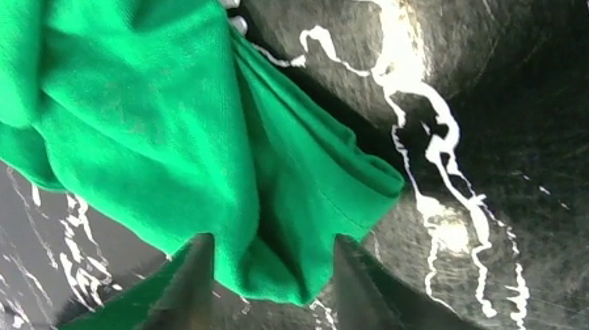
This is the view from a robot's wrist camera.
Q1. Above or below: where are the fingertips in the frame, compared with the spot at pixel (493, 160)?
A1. The fingertips appear below the spot at pixel (493, 160) in the frame.

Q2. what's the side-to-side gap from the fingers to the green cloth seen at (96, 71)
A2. The left/right gap between the gripper fingers and the green cloth measures 2.3 inches to the left.

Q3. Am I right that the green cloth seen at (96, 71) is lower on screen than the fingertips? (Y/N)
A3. N.

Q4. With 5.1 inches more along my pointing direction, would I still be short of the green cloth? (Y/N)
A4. N

